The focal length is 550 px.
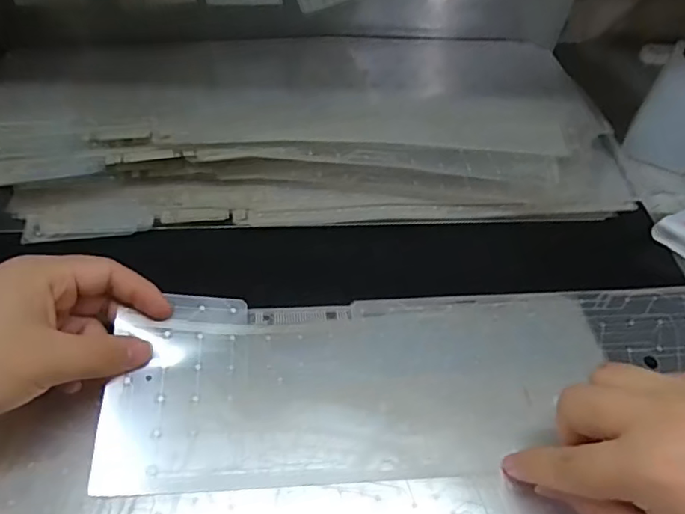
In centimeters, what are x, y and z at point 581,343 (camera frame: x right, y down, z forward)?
(14.6, 5.3, 34.2)

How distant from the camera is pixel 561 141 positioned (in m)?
0.371

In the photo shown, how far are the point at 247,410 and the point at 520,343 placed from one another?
0.168m

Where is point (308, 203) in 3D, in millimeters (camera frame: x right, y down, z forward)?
(-24, -38, 389)

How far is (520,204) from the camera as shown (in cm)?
39.6

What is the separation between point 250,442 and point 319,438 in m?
0.037

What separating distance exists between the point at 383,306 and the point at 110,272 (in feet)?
0.541

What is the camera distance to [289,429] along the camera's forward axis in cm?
29.7

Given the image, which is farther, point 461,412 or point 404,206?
point 404,206

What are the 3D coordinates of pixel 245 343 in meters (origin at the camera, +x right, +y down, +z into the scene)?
(-0.058, 0.052, 0.326)

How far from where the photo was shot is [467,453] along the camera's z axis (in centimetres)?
29.2

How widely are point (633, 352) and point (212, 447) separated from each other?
0.253 m

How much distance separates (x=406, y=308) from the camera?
1.153ft

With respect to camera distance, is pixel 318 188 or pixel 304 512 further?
pixel 318 188

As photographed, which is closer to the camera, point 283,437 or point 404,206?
point 283,437

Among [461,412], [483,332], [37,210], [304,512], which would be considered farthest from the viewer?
[37,210]

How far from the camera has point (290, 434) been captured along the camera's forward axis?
295 mm

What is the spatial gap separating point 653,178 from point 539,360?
0.217m

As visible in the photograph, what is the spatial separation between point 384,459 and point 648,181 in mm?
321

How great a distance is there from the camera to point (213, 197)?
0.390 metres

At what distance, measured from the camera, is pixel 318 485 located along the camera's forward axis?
0.279m

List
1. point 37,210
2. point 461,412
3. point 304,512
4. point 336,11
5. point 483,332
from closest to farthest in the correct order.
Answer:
point 304,512, point 461,412, point 483,332, point 37,210, point 336,11

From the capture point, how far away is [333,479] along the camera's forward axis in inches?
11.07
